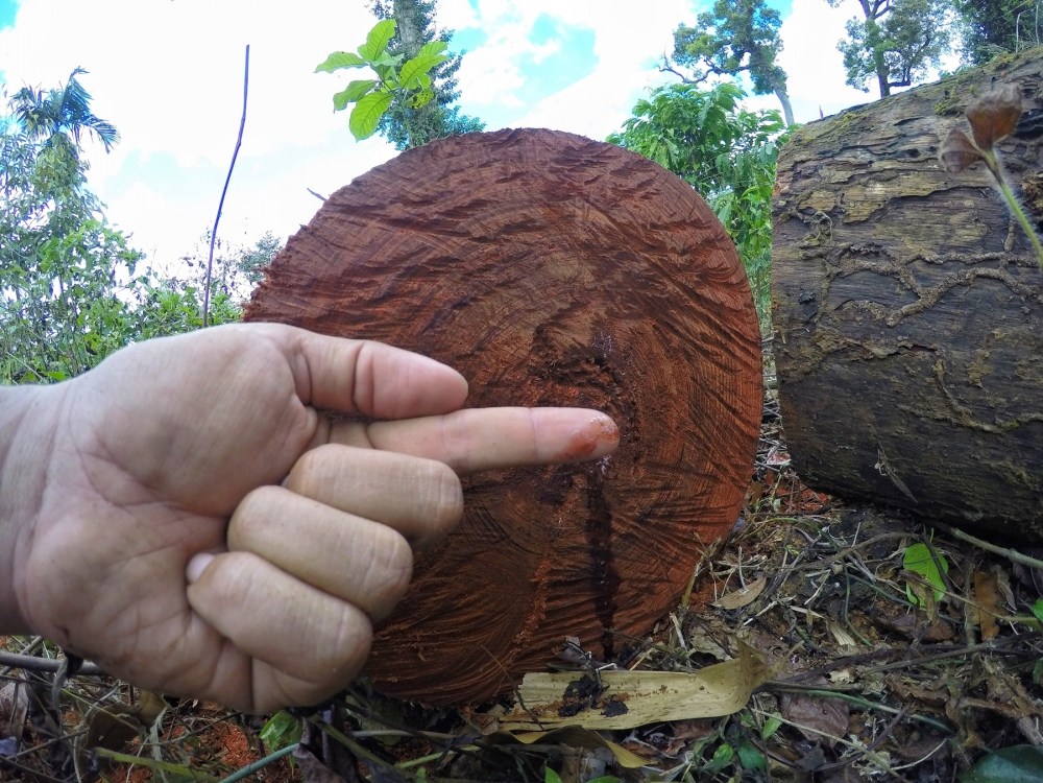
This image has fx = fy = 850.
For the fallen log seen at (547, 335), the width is 46 cm.
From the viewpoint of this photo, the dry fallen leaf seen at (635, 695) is 72 cm away.
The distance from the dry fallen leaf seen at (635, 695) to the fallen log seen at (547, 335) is 32 cm.
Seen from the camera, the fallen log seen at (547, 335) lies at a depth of 72 cm.
